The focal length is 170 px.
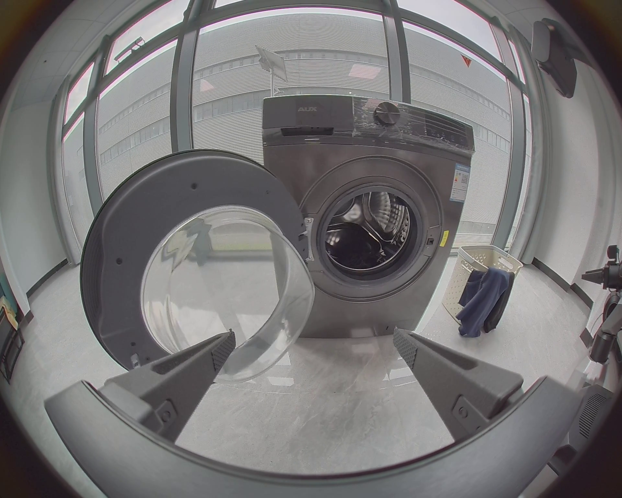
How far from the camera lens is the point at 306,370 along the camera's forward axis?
0.548 m

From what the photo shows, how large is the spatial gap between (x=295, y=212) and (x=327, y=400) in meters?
0.604

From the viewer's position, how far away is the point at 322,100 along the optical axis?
11.99 inches

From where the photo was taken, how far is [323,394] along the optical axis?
0.464 meters

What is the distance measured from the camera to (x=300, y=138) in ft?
1.137

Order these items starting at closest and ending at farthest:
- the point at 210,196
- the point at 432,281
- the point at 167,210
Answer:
the point at 167,210, the point at 210,196, the point at 432,281

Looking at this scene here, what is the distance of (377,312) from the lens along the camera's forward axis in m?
0.586

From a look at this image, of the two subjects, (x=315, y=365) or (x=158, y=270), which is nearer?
(x=158, y=270)

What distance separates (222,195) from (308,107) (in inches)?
11.28

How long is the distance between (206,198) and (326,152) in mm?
286

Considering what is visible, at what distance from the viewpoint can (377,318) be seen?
0.602 metres

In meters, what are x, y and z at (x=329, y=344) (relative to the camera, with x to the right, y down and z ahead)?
(0.080, 0.411, 0.650)

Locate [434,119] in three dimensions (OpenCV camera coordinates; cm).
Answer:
(31.5, -32.8, 30.0)

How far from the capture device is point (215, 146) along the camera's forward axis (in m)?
1.005

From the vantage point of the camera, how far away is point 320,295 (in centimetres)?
55.2

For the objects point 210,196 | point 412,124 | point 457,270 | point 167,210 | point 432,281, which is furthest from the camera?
point 457,270

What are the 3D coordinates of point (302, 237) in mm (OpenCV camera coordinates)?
(-22, -24, 404)

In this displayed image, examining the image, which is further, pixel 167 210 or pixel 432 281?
pixel 432 281

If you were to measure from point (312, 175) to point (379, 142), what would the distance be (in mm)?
182

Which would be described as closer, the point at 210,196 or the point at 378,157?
the point at 210,196

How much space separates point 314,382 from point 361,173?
27.10 inches

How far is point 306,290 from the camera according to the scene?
0.319 metres

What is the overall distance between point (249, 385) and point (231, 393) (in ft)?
0.240
